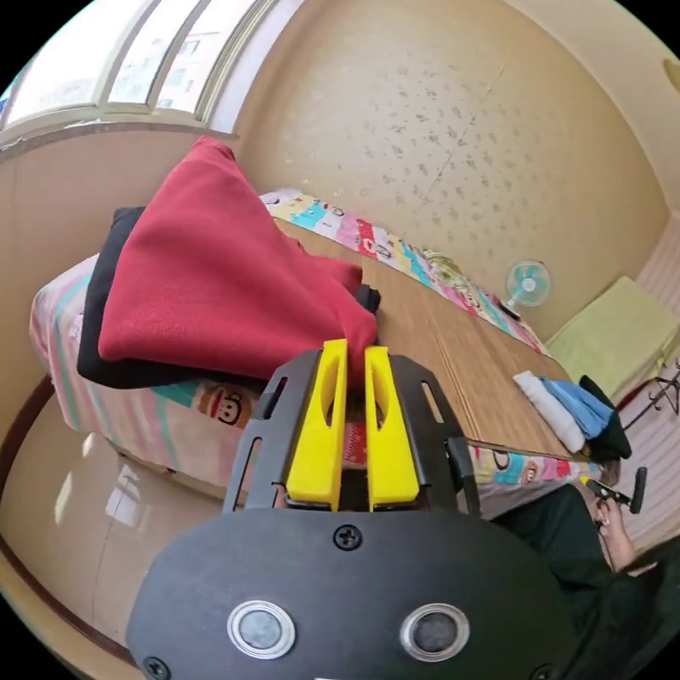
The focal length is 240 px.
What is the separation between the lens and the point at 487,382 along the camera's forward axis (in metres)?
0.71

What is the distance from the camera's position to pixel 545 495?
52.4cm

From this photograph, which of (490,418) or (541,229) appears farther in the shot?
(541,229)

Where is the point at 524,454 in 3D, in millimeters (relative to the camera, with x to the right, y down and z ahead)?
(501, 312, 493)

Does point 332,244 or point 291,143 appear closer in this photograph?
point 332,244

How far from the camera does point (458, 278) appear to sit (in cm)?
159.2

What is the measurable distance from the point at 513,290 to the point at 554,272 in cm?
63.3

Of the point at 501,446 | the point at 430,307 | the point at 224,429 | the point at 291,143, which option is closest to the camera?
the point at 224,429

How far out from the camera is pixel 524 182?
4.512 ft

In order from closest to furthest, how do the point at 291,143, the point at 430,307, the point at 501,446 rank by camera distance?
the point at 501,446 → the point at 430,307 → the point at 291,143

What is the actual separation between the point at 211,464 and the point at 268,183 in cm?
207.3

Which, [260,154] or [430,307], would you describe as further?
[260,154]

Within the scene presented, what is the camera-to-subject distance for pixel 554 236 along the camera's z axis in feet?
5.07

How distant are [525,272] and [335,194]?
5.534 ft

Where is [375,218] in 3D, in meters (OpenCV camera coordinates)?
(0.273, -0.989, 1.823)

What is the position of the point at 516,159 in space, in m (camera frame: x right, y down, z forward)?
(1.367, -1.475, 1.286)

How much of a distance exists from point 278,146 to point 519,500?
2.52m

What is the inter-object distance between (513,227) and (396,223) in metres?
1.04

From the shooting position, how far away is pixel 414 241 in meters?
1.88

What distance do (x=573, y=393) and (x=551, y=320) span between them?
186.3 centimetres

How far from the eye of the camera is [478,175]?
145.9 cm

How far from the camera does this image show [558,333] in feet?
6.93

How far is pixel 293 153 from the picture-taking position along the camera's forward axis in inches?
62.03
